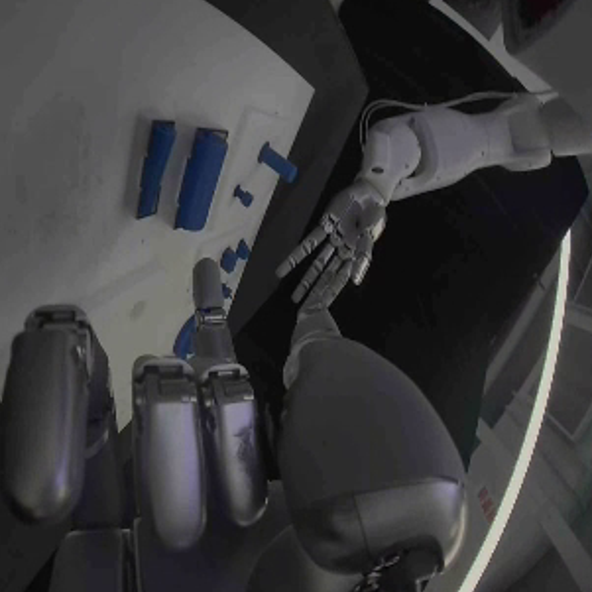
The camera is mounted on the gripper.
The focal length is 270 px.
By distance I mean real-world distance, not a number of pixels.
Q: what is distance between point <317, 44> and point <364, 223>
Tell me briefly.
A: 218 mm
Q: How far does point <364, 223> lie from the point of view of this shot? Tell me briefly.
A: 404 mm or so.
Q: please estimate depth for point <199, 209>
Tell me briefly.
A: 201 mm from the camera.
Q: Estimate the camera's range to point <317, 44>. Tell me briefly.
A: 296 mm.
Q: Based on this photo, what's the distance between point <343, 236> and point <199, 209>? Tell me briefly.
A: It's about 273 mm.
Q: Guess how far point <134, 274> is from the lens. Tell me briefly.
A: Around 210 mm.
